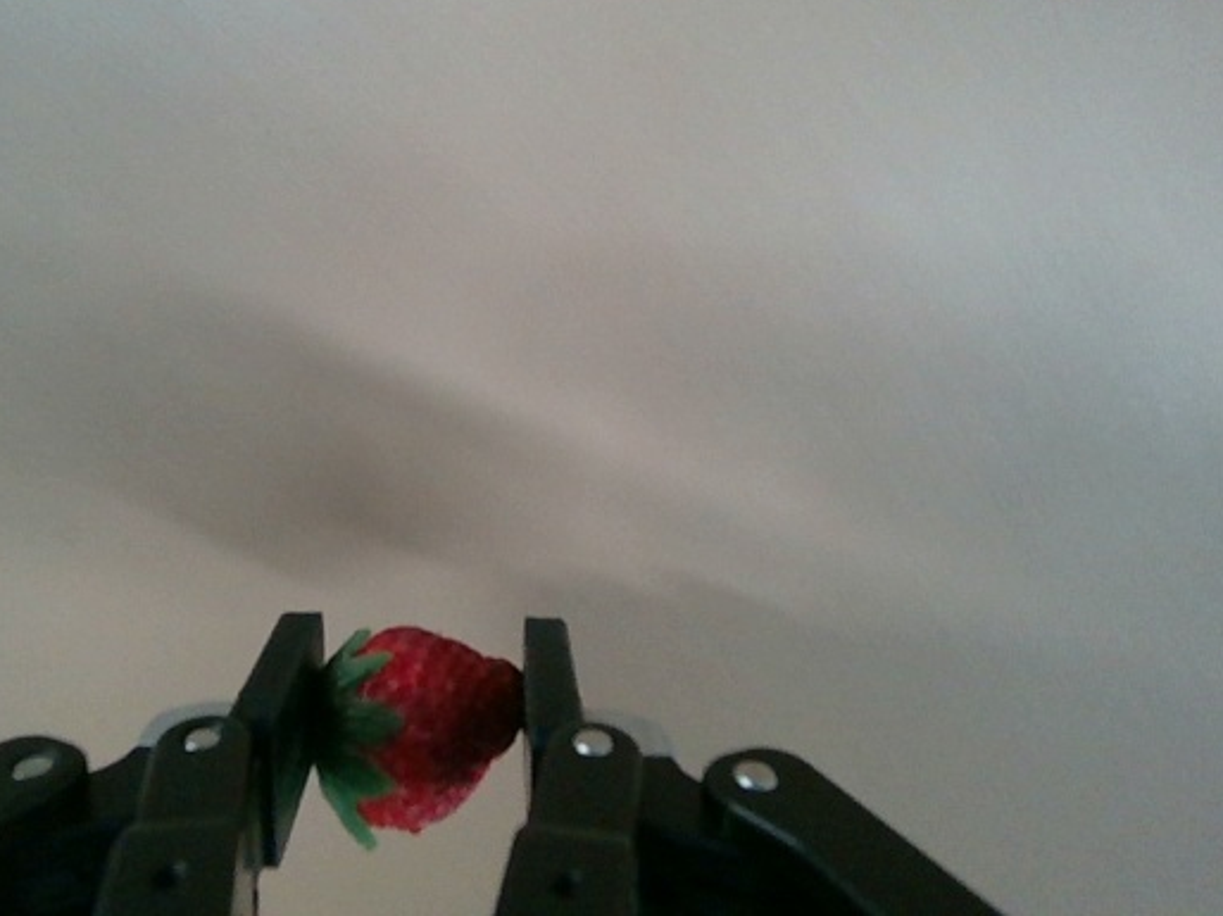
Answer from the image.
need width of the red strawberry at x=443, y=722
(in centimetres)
3.0 cm
